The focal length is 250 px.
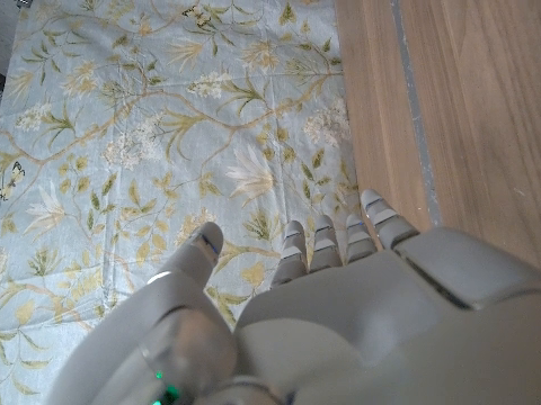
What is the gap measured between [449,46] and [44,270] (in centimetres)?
71.0

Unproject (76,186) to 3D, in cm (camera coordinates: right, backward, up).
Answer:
(-40.4, -55.3, 3.1)

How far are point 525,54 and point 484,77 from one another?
34 millimetres

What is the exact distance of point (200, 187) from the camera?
0.515 metres

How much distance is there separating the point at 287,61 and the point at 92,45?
0.507 metres

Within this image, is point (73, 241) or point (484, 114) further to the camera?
point (73, 241)

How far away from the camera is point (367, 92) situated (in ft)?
1.462

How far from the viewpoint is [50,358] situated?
0.455 meters

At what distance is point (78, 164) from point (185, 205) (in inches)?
10.49

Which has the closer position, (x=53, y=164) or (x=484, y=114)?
(x=484, y=114)

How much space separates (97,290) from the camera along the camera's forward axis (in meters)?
0.470

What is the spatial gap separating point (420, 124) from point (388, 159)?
0.099 metres

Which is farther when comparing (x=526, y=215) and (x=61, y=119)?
(x=61, y=119)

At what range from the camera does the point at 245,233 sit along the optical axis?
487mm

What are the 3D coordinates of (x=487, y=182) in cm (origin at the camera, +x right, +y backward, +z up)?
(17.8, -19.4, 1.5)

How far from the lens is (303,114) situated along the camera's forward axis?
57.1cm

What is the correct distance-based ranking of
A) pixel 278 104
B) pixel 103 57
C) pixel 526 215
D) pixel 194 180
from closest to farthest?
pixel 526 215, pixel 194 180, pixel 278 104, pixel 103 57

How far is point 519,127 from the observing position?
0.165m

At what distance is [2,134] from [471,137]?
0.940 meters

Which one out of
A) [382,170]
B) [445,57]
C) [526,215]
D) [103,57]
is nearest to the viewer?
[526,215]

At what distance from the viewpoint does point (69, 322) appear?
1.524ft

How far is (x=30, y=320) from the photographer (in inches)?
19.13

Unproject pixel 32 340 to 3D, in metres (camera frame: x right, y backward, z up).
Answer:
(-0.426, -0.474, -0.228)
